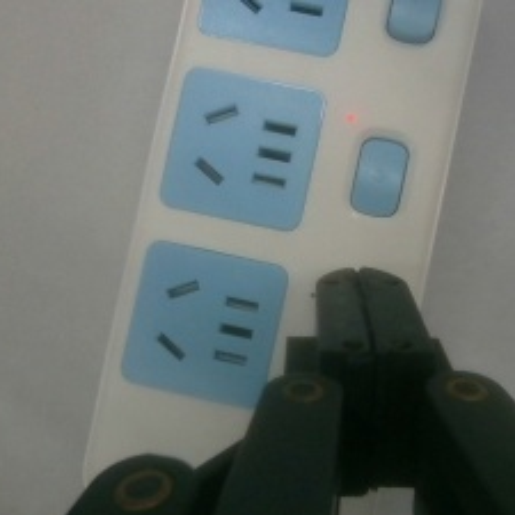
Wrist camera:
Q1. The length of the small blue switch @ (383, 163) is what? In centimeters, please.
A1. 1.7

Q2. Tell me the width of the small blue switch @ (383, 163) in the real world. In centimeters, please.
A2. 1.1

